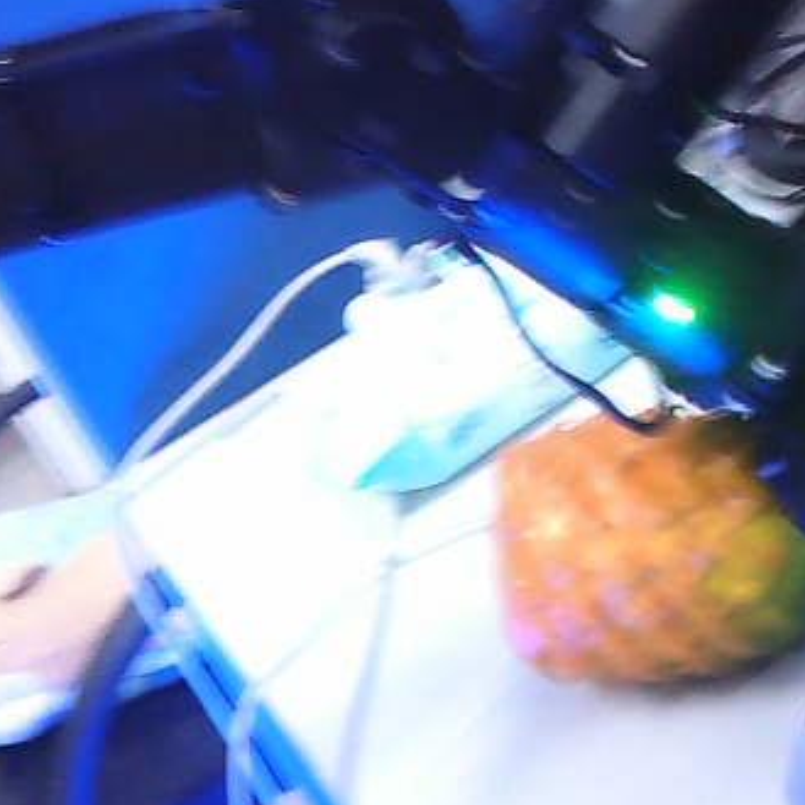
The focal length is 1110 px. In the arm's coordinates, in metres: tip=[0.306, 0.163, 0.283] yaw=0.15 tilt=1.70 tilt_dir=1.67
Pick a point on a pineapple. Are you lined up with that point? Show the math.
Pineapple: pixel (654, 551)
Where the gripper would land, going straight down: below the image
Gap right in the image ≈ 0.012 m
Gap up in the image ≈ 0.261 m
Image right, in the arm's axes = (cos(yaw), sin(yaw)) = (cos(0.15), sin(0.15)) = (0.989, 0.149)
Image up, in the arm's axes = (-sin(yaw), cos(yaw)) = (-0.149, 0.989)
Move = gap right × image right + gap up × image up = 0.012 × (0.989, 0.149) + 0.261 × (-0.149, 0.989) = (-0.027, 0.260) m
New position = tip + move = (0.306, 0.163) + (-0.027, 0.260) = (0.279, 0.423) m
Distance to move = √((-0.027)² + 0.260²) = 0.261 m
Lined up (within 0.02 m)? 0.261 ≥ 0.02, so no
